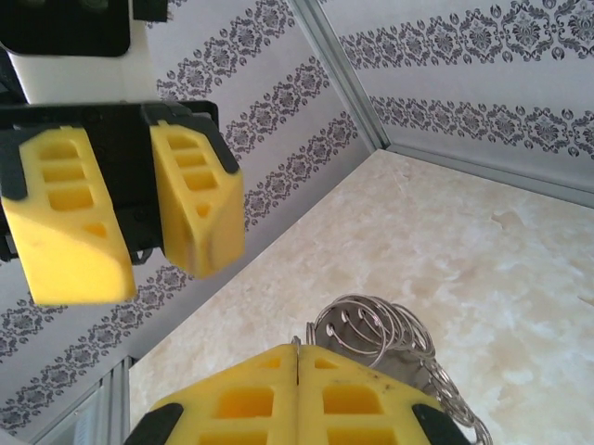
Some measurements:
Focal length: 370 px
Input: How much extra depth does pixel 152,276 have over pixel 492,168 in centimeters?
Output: 16.3 cm
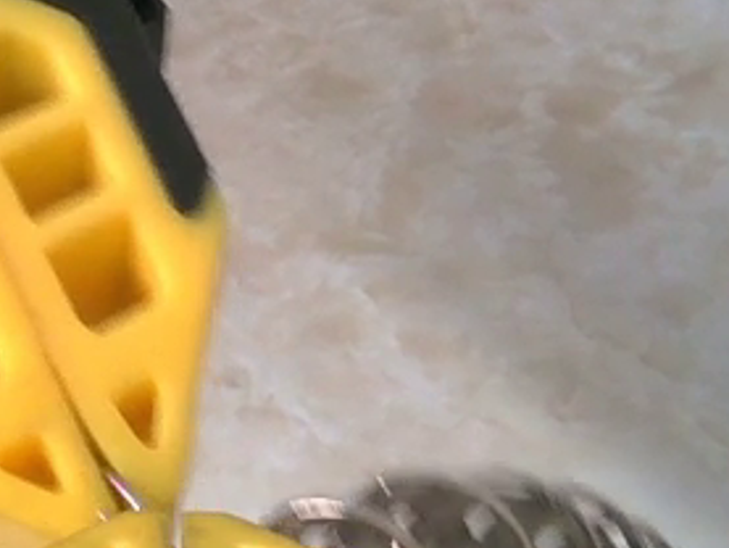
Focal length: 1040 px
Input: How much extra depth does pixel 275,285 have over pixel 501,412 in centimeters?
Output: 7.8 cm
